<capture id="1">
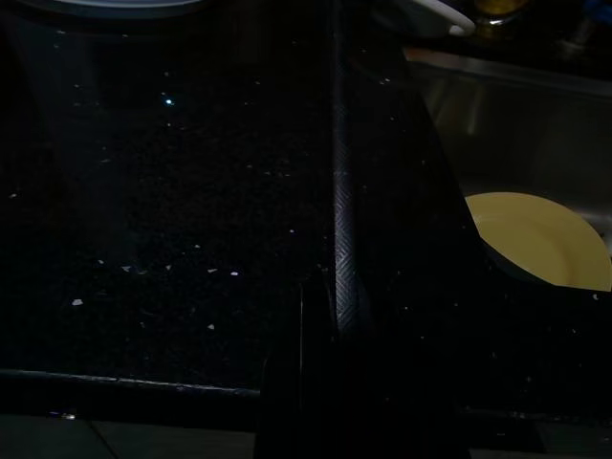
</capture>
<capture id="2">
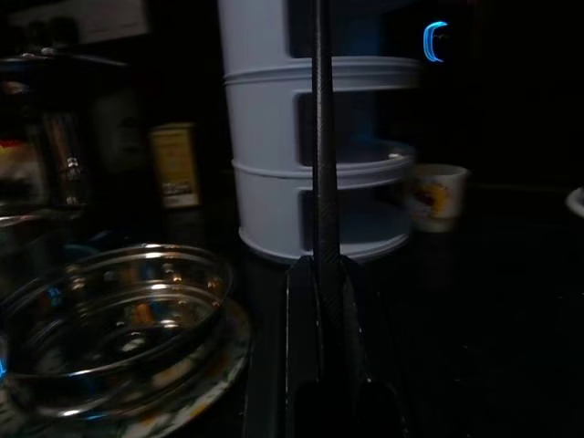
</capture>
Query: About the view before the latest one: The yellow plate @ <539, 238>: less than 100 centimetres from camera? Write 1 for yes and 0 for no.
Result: 1
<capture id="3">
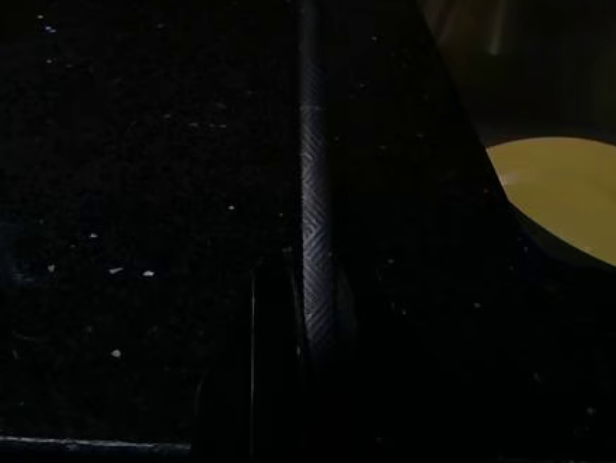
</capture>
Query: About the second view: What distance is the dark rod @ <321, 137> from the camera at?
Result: I'd estimate 10.8 centimetres.
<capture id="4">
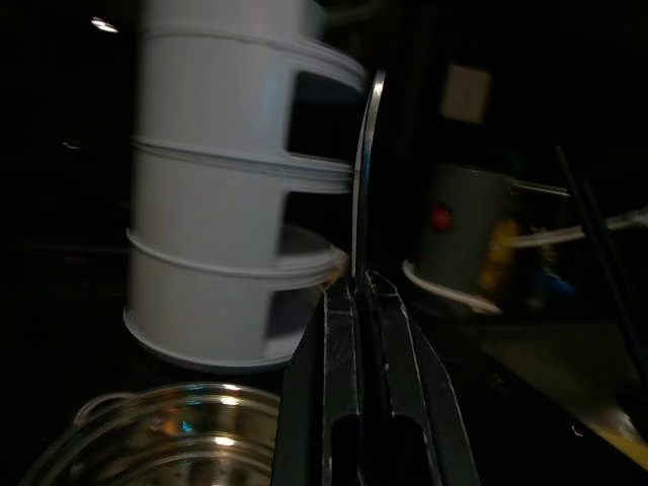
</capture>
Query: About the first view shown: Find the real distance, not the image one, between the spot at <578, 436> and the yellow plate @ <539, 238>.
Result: My estimate is 32.6 centimetres.
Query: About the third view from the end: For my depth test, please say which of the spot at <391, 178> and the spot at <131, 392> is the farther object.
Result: My answer is the spot at <391, 178>.
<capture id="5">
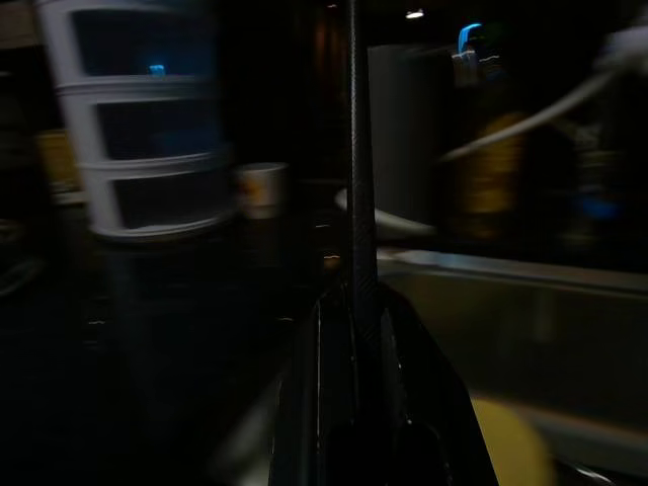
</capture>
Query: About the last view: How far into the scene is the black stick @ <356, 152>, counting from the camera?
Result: 9.8 centimetres, roughly.
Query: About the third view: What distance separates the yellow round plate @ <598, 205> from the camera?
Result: The yellow round plate @ <598, 205> sits about 44.2 centimetres away.
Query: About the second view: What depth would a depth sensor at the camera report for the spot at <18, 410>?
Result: It's 22.2 centimetres away.
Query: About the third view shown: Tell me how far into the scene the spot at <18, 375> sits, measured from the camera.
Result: That's 11.6 centimetres.
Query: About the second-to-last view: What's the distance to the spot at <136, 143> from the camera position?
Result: Maybe 39.1 centimetres.
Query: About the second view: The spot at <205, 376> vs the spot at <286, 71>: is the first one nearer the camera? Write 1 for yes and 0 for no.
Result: 1
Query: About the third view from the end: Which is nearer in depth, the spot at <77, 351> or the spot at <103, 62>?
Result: The spot at <77, 351> is in front.
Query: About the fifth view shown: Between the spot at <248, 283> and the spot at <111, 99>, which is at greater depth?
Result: the spot at <111, 99>
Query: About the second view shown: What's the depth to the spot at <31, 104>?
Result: Close to 49.8 centimetres.
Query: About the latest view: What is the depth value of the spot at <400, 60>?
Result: It's 45.0 centimetres away.
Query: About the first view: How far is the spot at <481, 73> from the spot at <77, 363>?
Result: They're about 52.3 centimetres apart.
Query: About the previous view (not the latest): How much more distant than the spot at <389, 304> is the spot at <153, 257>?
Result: By about 30.3 centimetres.
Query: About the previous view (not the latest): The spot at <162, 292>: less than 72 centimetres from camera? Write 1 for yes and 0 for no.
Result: 1
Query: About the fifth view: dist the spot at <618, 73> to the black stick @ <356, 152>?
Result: Around 35.9 centimetres.
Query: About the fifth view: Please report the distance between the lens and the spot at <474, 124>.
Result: The camera is 50.2 centimetres from the spot at <474, 124>.
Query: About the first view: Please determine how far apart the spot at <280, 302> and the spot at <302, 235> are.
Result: Just about 3.9 centimetres.
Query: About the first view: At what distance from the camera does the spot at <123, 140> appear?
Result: I'd say 21.4 centimetres.
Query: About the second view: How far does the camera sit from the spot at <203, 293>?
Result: It's about 30.7 centimetres away.
